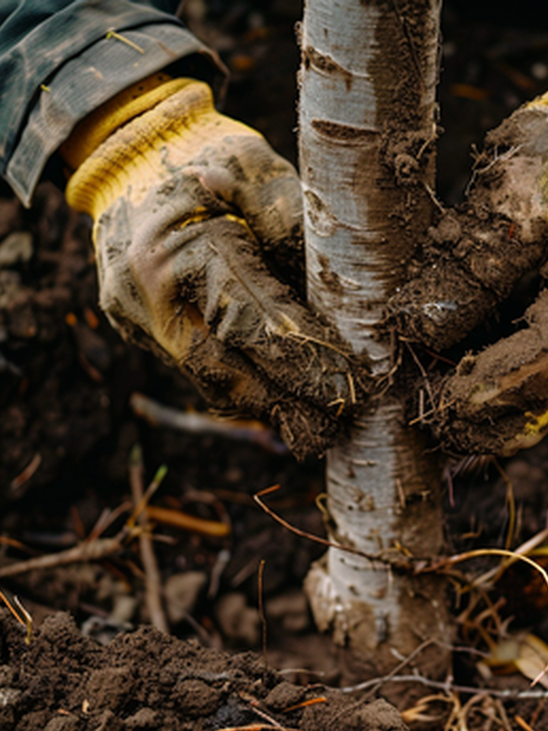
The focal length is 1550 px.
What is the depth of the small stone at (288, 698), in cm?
71.7
